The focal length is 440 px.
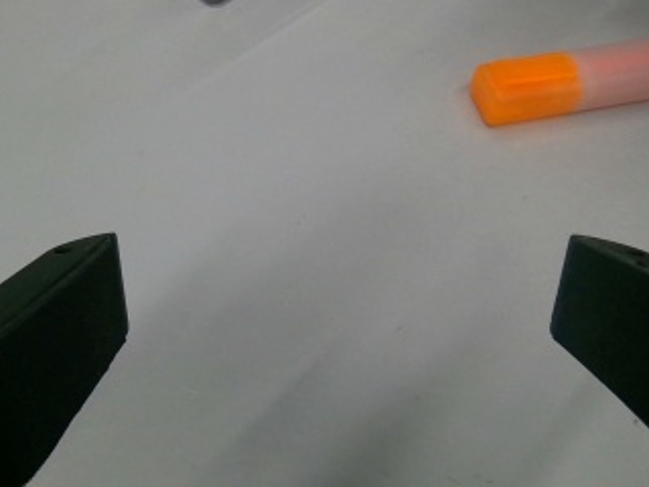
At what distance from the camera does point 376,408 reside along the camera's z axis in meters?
0.14

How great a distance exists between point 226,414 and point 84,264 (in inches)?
3.15

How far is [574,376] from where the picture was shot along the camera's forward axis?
0.447ft

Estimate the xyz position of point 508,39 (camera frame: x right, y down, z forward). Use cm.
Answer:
(8.9, -9.9, 21.6)

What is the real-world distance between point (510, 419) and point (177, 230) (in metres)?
0.13

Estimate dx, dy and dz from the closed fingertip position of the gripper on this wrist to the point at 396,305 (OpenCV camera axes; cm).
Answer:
(1.9, 1.5, 3.9)

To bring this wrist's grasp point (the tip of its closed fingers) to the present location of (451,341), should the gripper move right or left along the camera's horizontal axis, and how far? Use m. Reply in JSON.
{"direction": "right", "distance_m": 0.035}

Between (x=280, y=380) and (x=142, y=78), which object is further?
(x=142, y=78)

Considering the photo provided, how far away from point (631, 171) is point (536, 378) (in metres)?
0.10

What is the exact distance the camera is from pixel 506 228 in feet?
0.54

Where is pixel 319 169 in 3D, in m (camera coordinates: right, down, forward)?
(-0.002, -0.031, 0.182)

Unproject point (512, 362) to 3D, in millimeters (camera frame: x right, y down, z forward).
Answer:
(59, 37, 140)

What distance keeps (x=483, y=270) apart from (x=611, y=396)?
0.170 feet

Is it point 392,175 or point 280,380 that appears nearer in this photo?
point 280,380

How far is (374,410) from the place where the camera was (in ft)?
0.44

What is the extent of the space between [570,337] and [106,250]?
0.09 m

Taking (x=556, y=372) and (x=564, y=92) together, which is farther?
(x=564, y=92)

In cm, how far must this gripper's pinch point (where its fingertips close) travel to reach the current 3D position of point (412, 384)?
5.0

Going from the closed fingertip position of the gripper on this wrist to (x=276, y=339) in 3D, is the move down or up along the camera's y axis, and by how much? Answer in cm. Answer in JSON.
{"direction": "down", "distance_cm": 2.6}

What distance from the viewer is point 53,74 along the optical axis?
21.8 cm

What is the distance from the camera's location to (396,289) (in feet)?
0.51

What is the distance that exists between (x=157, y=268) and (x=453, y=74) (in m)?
0.16

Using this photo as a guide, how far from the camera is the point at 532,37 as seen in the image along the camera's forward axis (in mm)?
215

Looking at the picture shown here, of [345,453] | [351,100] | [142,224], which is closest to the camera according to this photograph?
[345,453]

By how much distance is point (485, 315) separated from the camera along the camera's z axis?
0.486 ft

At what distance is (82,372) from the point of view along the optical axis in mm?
72

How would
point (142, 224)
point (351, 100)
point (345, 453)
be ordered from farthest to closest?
point (351, 100)
point (142, 224)
point (345, 453)
